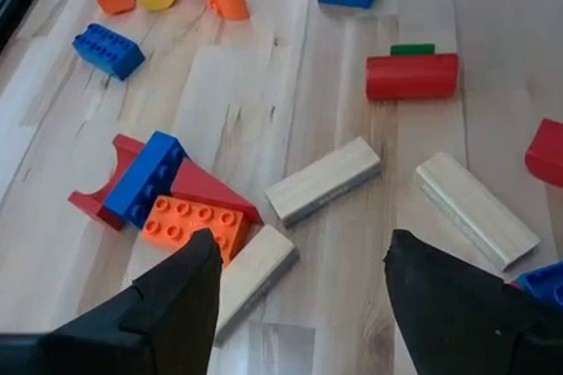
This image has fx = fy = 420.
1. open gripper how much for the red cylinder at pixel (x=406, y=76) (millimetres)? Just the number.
29
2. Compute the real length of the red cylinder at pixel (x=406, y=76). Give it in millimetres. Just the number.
61
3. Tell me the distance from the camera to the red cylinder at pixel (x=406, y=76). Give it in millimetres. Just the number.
287
